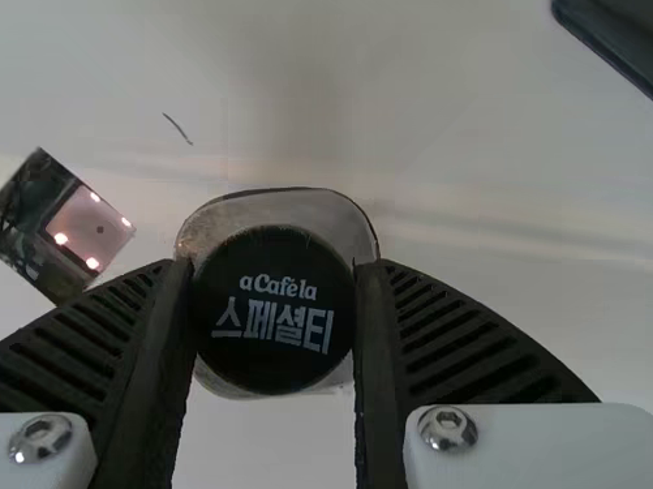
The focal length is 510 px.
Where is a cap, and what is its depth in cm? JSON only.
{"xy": [273, 368], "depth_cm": 11.1}
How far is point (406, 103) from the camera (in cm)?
28.0
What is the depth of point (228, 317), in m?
0.11
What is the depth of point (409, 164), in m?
0.28
